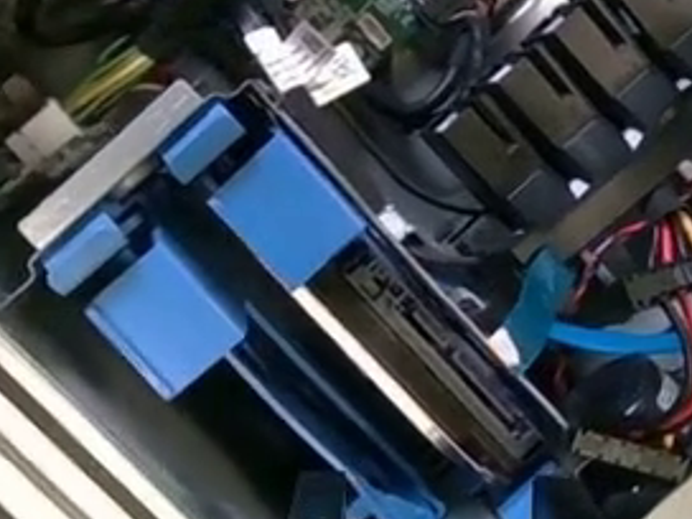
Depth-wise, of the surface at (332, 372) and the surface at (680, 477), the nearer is the surface at (680, 477).
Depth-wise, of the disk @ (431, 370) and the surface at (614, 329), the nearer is the disk @ (431, 370).
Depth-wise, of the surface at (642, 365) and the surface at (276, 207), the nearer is the surface at (276, 207).
